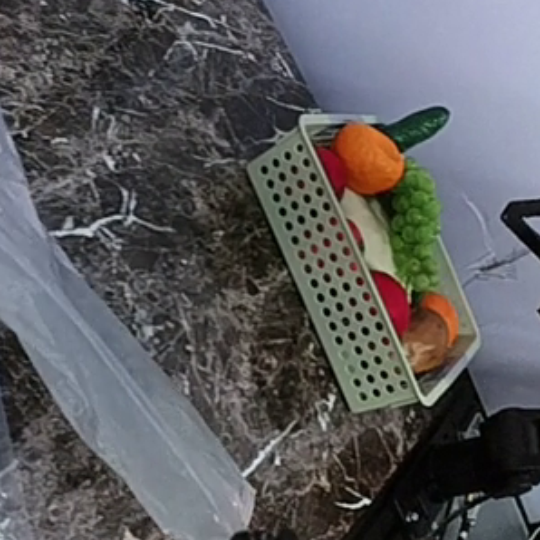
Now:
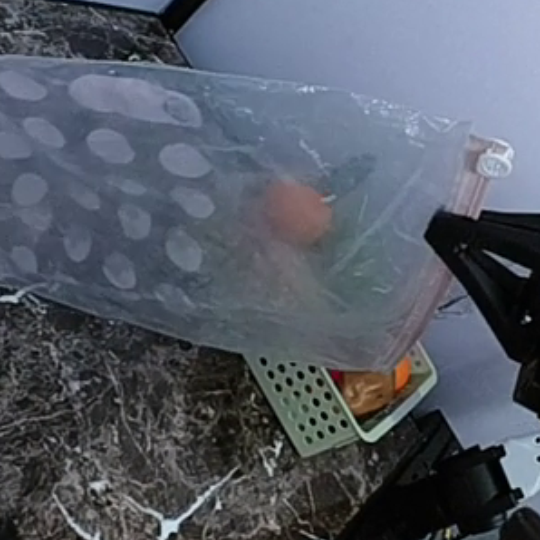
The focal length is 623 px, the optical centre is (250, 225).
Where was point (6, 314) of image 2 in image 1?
[80, 249]
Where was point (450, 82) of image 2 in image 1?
[527, 46]
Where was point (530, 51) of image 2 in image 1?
out of view
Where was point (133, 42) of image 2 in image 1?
out of view
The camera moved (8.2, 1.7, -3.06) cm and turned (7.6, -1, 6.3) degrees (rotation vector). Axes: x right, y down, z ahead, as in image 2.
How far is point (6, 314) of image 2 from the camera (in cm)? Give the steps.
Same point in image 1: (80, 249)
Lens distortion: too large to triangulate
Depth by eye ≈ 45.4 cm
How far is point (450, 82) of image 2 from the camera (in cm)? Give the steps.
Same point in image 1: (527, 46)
Lens distortion: too large to triangulate
Depth by eye ≈ 75.7 cm
